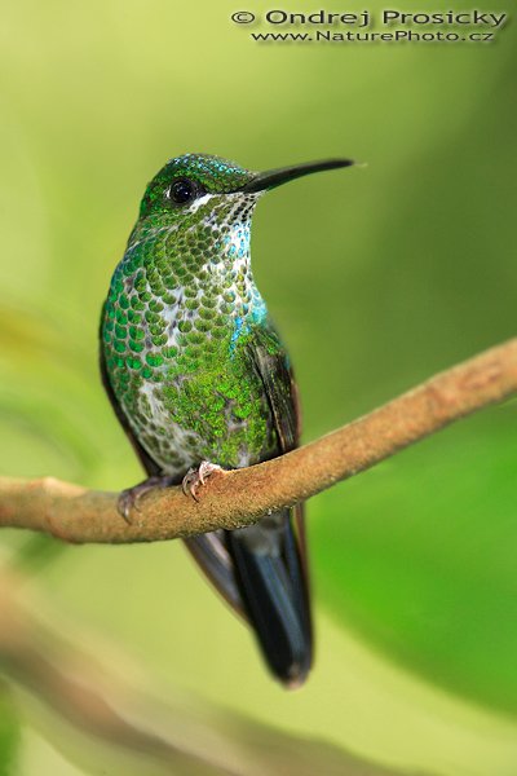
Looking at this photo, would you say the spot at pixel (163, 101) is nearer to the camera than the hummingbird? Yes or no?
No
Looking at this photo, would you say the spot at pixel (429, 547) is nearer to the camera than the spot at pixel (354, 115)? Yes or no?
Yes
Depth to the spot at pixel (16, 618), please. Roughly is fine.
From where the picture was taken, the spot at pixel (16, 618) is about 0.23 m away.
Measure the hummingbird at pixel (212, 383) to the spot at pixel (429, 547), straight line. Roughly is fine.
Going straight from the hummingbird at pixel (212, 383) to the spot at pixel (429, 547) covers 0.07 m.
